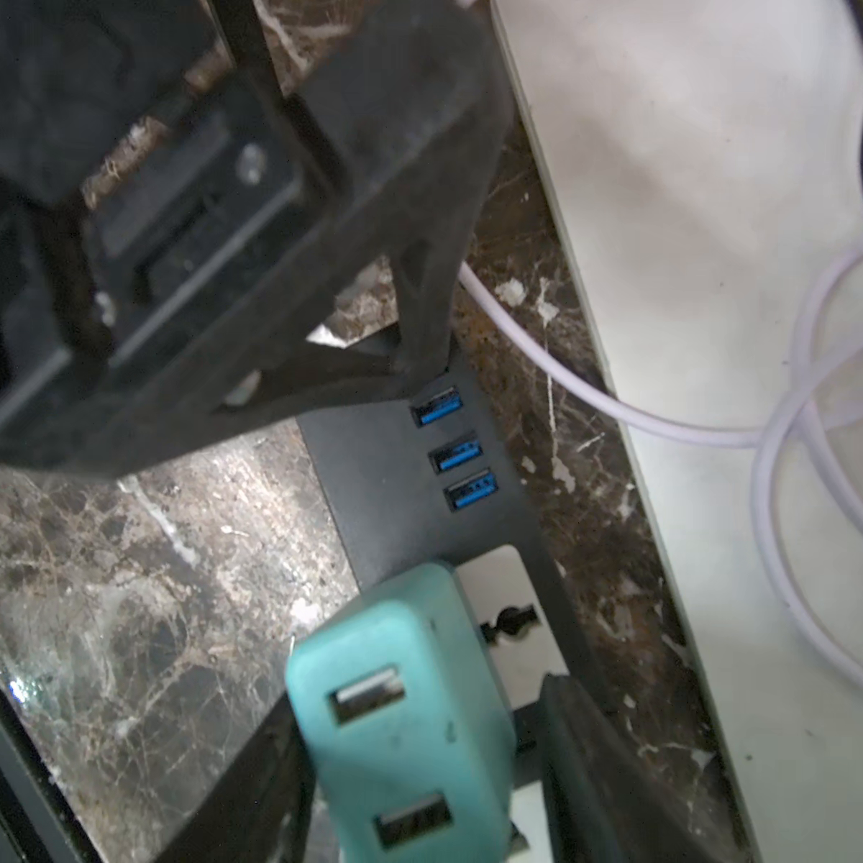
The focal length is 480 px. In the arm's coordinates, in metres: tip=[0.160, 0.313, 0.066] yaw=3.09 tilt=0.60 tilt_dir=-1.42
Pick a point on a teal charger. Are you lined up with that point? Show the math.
Teal charger: at (398, 710)
Spot straight below the gripper: (433, 705)
Offset right in the image: about -0.002 m
Offset up in the image: about 0.008 m
Image right, in the arm's axes = (cos(yaw), sin(yaw)) = (cos(3.09), sin(3.09)) = (-0.999, 0.052)
Image up, in the arm's axes = (-sin(yaw), cos(yaw)) = (-0.052, -0.999)
Move = offset right * image right + offset up * image up = -0.002 * (-0.999, 0.052) + 0.008 * (-0.052, -0.999) = (0.002, -0.008) m
Goal = tip + move = (0.160, 0.313) + (0.002, -0.008) = (0.162, 0.305) m
Length of the move = sqrt(0.002^2 + (-0.008)^2) = 0.008 m
Lined up (within 0.02 m)? 0.008 < 0.02, so yes
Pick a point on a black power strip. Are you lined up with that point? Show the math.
Black power strip: at (391, 480)
Spot straight below the gripper: (433, 705)
Offset right in the image: about -0.014 m
Offset up in the image: about 0.042 m
Image right, in the arm's axes = (cos(yaw), sin(yaw)) = (cos(3.09), sin(3.09)) = (-0.999, 0.052)
Image up, in the arm's axes = (-sin(yaw), cos(yaw)) = (-0.052, -0.999)
Move = offset right * image right + offset up * image up = -0.014 * (-0.999, 0.052) + 0.042 * (-0.052, -0.999) = (0.012, -0.043) m
Goal = tip + move = (0.160, 0.313) + (0.012, -0.043) = (0.172, 0.270) m
Length of the move = sqrt(0.012^2 + (-0.043)^2) = 0.045 m
Lined up (within 0.02 m)? 0.045 >= 0.02, so no
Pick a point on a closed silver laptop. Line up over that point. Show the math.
Closed silver laptop: at (715, 224)
Spot straight below the gripper: (433, 705)
Offset right in the image: about 0.074 m
Offset up in the image: about 0.108 m
Image right, in the arm's axes = (cos(yaw), sin(yaw)) = (cos(3.09), sin(3.09)) = (-0.999, 0.052)
Image up, in the arm's axes = (-sin(yaw), cos(yaw)) = (-0.052, -0.999)
Move = offset right * image right + offset up * image up = 0.074 * (-0.999, 0.052) + 0.108 * (-0.052, -0.999) = (-0.080, -0.104) m
Goal = tip + move = (0.160, 0.313) + (-0.080, -0.104) = (0.080, 0.209) m
Length of the move = sqrt((-0.080)^2 + (-0.104)^2) = 0.131 m
Lined up before moving (within 0.02 m)? 0.131 >= 0.02, so no
